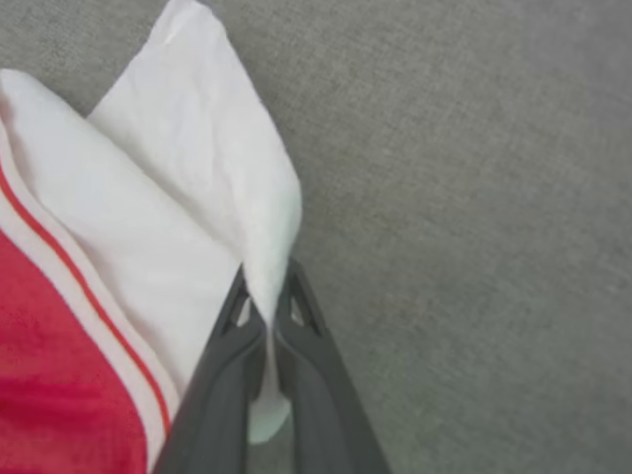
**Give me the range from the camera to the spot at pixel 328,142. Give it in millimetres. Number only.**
150

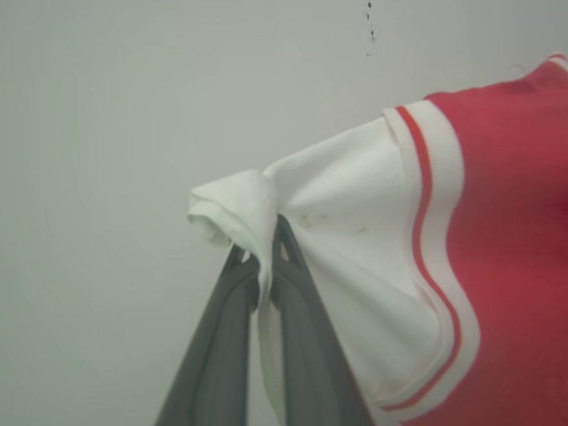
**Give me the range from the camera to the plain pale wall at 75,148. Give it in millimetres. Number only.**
345

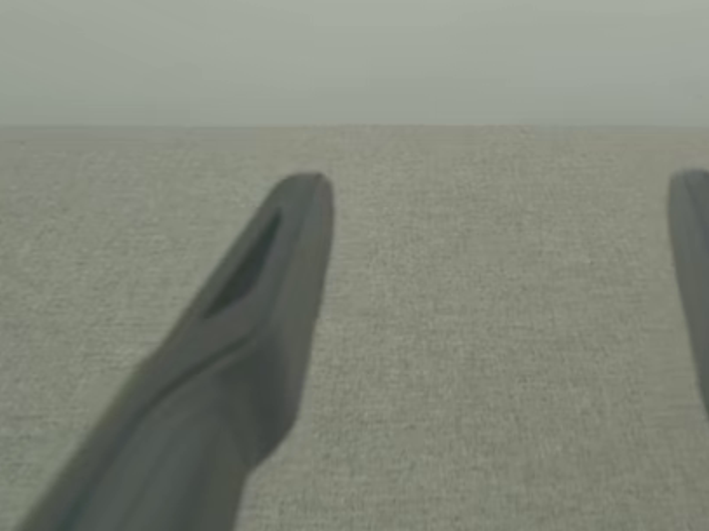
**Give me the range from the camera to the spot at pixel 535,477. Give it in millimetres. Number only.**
261

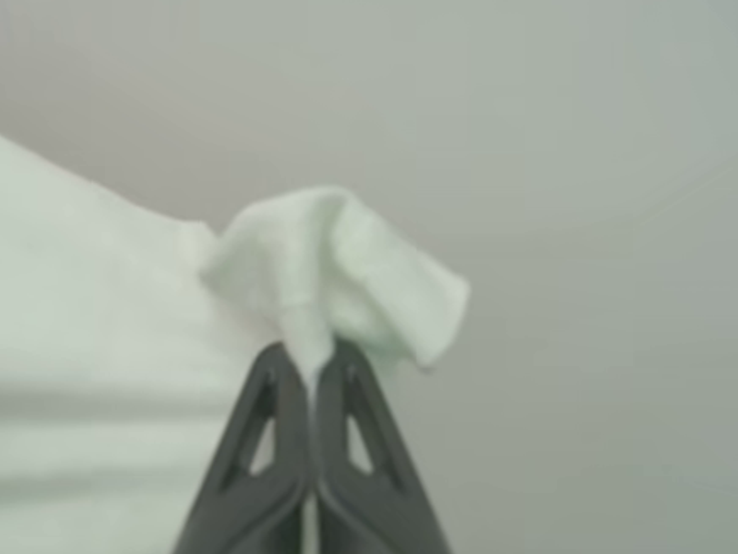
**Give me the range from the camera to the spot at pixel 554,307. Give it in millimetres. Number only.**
336

